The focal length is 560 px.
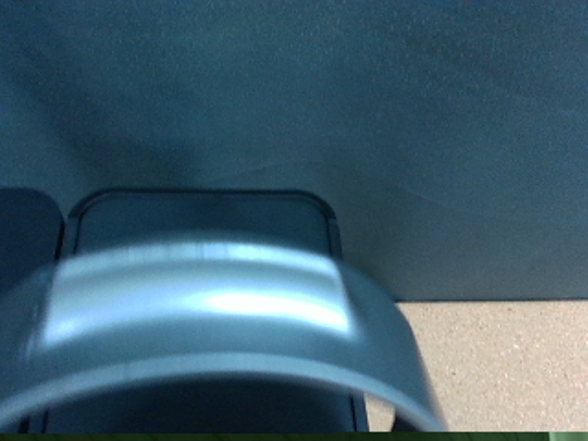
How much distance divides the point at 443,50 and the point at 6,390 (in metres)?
0.284

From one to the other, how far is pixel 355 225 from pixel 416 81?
0.572 feet

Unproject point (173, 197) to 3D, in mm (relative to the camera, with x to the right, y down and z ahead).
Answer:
(-59, -10, 258)

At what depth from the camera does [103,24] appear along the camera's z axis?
0.297 m

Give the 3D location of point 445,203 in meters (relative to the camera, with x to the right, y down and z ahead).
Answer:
(0.109, -0.013, 0.432)

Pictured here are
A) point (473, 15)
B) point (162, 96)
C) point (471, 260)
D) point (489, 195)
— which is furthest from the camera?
point (471, 260)

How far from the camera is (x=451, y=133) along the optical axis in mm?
368

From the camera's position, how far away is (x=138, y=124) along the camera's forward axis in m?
0.360

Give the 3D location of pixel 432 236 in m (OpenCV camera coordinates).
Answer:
(0.110, 0.014, 0.478)

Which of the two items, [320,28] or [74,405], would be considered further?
[320,28]

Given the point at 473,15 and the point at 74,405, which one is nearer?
the point at 74,405

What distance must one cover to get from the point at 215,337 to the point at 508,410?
519mm

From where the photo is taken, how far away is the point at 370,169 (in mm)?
423

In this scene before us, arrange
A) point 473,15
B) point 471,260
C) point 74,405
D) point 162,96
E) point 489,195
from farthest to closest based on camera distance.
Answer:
point 471,260 > point 489,195 > point 162,96 > point 473,15 > point 74,405

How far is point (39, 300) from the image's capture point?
0.347 feet

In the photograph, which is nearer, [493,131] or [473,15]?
[473,15]

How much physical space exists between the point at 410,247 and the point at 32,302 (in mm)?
418

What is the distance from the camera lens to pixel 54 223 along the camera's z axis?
0.243 meters

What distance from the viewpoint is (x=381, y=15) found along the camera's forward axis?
308mm

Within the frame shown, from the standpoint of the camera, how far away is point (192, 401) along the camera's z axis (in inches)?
8.13

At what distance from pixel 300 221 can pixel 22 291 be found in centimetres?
15.5

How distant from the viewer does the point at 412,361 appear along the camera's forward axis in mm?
118

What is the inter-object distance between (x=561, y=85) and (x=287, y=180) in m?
0.204
